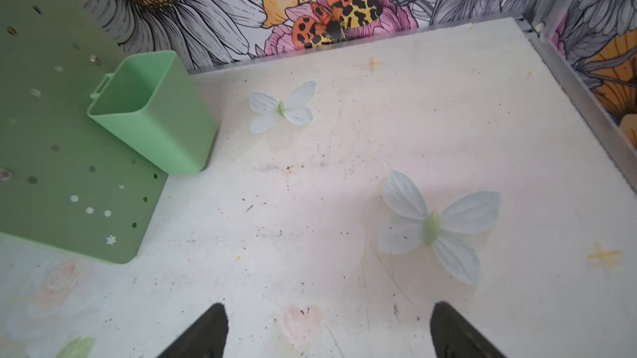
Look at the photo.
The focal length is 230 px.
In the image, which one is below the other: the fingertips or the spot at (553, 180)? In the image, the fingertips are below the spot at (553, 180).
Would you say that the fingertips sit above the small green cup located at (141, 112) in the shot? No.
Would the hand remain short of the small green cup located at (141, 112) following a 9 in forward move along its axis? no
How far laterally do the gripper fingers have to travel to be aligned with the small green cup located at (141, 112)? 0.165 m left, approximately.
